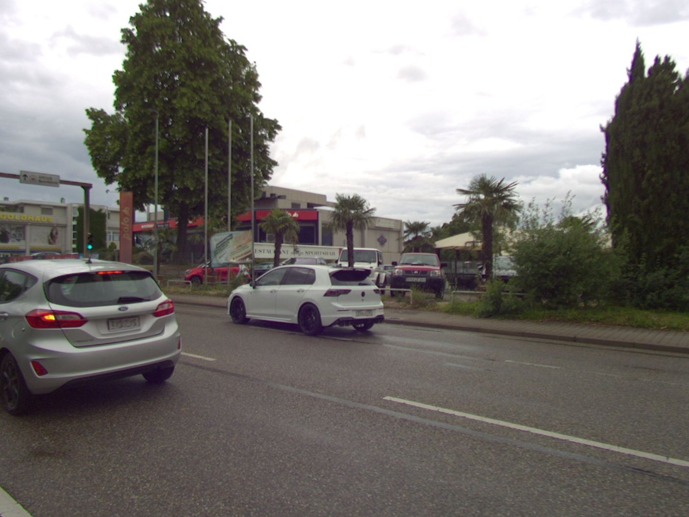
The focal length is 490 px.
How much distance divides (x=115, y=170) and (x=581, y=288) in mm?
26980

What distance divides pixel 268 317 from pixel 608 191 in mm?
10461

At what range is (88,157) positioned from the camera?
98.0ft

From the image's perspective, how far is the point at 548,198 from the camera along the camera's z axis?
13478 millimetres

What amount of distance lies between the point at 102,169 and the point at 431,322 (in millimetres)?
25695

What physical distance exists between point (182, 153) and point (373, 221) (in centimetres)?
1641

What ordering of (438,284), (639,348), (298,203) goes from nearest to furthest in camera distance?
(639,348) < (438,284) < (298,203)

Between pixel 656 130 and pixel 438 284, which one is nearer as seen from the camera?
pixel 656 130

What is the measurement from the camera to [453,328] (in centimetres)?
1171

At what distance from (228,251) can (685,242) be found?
1600 centimetres

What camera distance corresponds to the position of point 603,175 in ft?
47.7

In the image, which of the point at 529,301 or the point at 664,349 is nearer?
the point at 664,349

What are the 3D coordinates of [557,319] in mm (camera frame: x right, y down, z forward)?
(5176, 1438, 12293)

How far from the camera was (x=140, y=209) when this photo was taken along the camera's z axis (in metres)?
33.6

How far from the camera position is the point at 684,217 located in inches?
515

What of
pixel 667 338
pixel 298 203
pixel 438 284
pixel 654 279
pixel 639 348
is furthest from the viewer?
pixel 298 203

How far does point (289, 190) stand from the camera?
56.8m

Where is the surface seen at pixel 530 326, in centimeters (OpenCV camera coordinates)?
(427, 152, 1161)

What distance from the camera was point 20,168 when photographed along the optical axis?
897 inches

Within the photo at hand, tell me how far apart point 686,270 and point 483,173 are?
17.8 ft

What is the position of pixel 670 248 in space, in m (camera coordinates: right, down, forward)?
(8.36, -0.27, 13.11)

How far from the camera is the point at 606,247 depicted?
12.7m

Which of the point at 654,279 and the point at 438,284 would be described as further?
the point at 438,284
